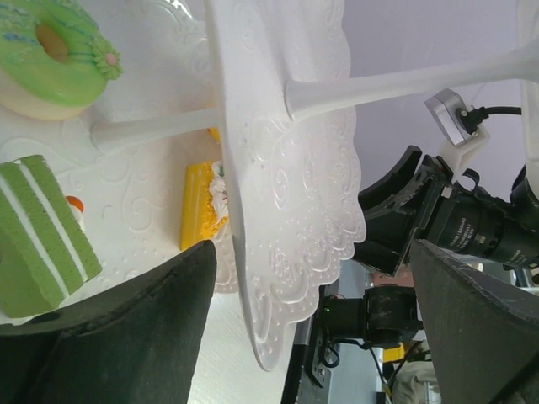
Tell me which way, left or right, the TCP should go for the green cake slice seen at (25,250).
left
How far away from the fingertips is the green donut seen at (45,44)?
174mm
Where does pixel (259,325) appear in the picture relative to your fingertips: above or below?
below
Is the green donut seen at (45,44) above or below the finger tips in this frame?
above
